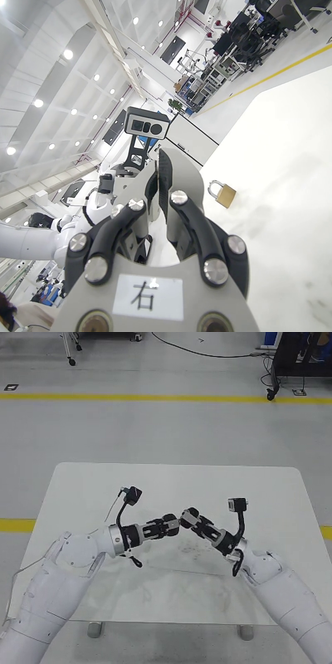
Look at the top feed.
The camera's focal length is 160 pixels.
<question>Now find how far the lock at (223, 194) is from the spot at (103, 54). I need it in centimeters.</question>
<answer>It comes to 530.3 cm.</answer>
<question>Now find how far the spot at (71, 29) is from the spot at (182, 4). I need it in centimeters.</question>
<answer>It comes to 484.4 cm.</answer>
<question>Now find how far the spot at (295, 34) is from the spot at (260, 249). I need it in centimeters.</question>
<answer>It comes to 435.8 cm.</answer>
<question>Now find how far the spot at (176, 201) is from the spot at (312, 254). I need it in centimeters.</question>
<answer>It comes to 19.5 cm.</answer>
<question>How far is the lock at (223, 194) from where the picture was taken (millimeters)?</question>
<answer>Around 367 mm.</answer>
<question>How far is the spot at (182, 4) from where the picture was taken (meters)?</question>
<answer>It's roughly 5.438 m from the lens.</answer>
